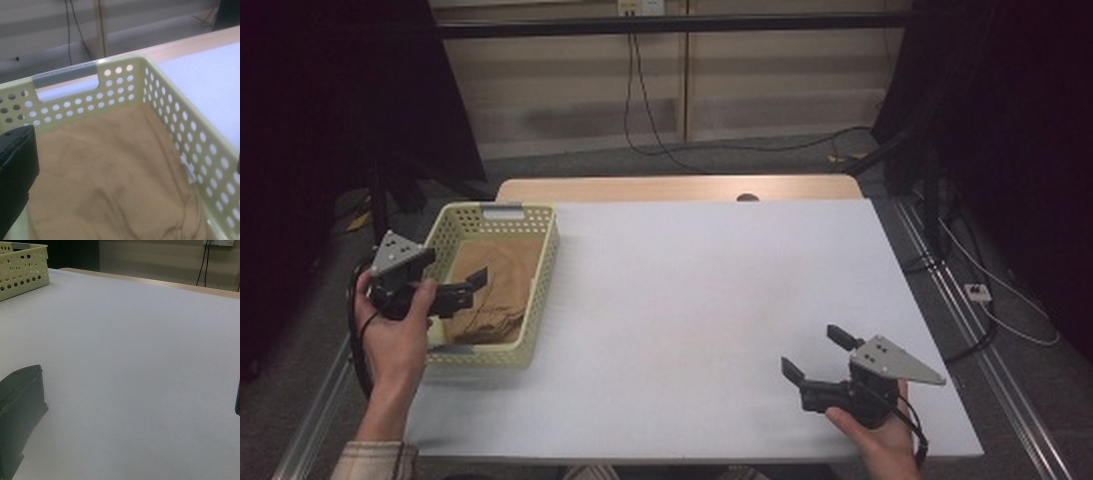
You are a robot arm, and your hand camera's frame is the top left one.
Find how much deeper the slotted grey handle at pixel (x=64, y=78) is than the cloth at pixel (x=114, y=171) in this image. In millimeters, please. Digits only.

41

Quick sanity check: the spot at pixel (x=133, y=64) more than 500 millimeters out from the camera? True or false?

False

What's the camera's distance to the spot at pixel (x=21, y=38) in millimeters? Digits only.

1272

Of the two, the spot at pixel (x=91, y=105) and the spot at pixel (x=179, y=70), which one is farther back?

spot at pixel (x=179, y=70)

